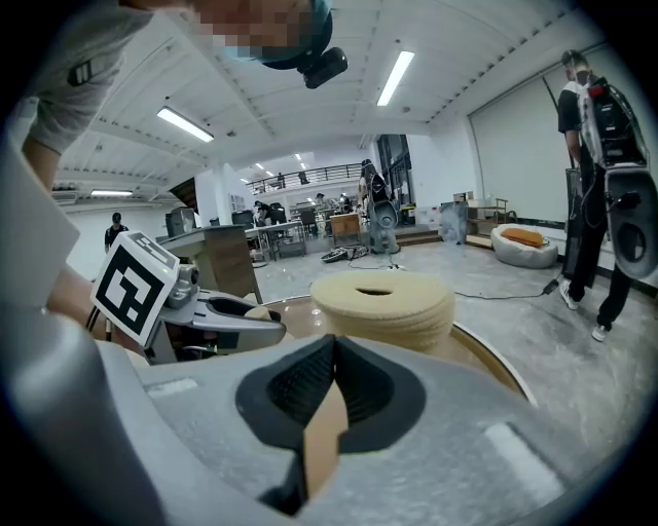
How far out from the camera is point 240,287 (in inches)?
45.18

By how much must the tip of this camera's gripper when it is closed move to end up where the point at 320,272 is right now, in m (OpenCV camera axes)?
(-0.169, 0.146, 2.150)

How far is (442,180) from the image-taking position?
3.225 meters

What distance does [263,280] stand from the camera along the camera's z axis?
2.252 m

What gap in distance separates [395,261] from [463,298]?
4.086 feet

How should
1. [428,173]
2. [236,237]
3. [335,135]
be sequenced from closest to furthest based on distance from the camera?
[236,237] → [335,135] → [428,173]

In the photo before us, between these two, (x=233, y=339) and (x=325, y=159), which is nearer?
(x=233, y=339)

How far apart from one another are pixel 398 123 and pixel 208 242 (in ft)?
15.229

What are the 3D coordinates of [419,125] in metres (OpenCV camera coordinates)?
(2.281, -3.475, 2.948)

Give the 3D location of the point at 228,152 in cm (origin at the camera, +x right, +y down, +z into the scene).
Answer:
(-266.6, -275.5, 307.8)

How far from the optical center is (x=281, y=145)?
3312 mm

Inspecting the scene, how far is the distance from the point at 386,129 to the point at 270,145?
2.892m

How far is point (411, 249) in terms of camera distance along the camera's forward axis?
2.754 m

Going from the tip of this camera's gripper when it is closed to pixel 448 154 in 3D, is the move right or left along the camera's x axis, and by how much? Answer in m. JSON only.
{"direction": "right", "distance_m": 2.768}

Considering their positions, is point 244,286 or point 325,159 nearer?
point 244,286

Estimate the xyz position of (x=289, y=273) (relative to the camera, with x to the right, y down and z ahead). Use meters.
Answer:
(-0.692, 0.236, 2.441)

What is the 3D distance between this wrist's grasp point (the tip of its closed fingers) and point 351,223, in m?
3.378

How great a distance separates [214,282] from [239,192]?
17.731 feet

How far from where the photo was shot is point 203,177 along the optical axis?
11.606ft

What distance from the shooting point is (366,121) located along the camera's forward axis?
9.770 ft

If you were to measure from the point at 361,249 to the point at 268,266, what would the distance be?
76.81 inches

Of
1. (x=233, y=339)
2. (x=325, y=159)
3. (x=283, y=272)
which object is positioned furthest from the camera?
(x=325, y=159)

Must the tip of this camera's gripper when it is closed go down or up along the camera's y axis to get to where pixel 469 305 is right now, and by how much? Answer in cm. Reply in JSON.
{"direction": "down", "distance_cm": 28.7}

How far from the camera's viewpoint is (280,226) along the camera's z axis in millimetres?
3411

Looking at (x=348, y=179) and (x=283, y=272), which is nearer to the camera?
(x=283, y=272)

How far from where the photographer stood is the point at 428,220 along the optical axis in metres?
3.786

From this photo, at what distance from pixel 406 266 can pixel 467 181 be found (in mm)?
2639
